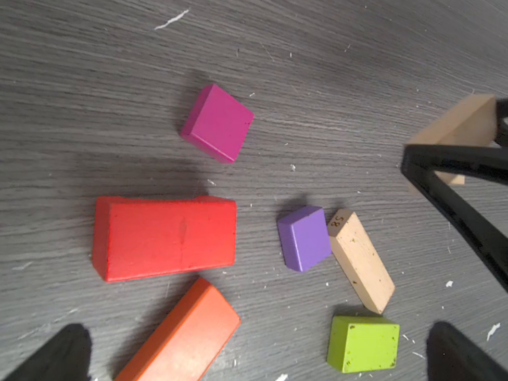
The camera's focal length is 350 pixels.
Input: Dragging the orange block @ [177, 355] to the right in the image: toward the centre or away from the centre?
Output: toward the centre
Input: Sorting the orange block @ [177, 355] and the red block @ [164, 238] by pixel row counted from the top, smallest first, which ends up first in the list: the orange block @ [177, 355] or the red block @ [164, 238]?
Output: the red block
